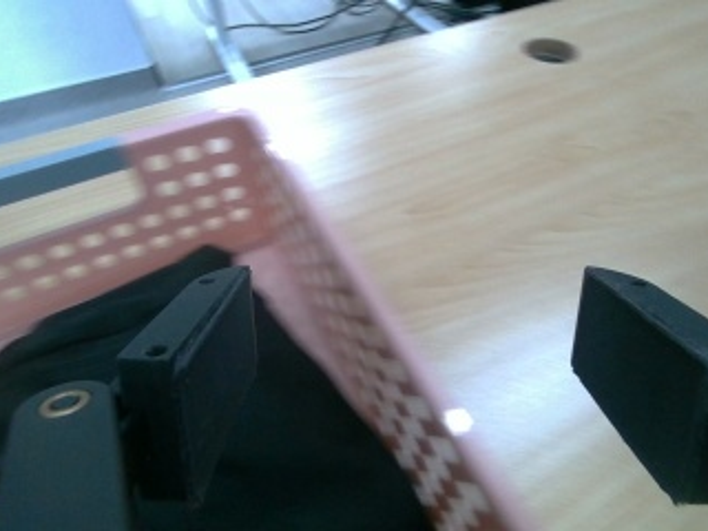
pixel (x=649, y=49) z distance from camera - 436 millimeters
foreground pick, pixel (x=60, y=71) vs pixel (x=315, y=228) - Pixel (x=315, y=228)
farther from lens, pixel (x=545, y=452) or pixel (x=67, y=366) - Pixel (x=67, y=366)
estimated 3D distance, pixel (x=315, y=228) to pixel (x=67, y=366) - 151 millimeters
which farther pixel (x=173, y=184) vs pixel (x=16, y=231) - Pixel (x=16, y=231)
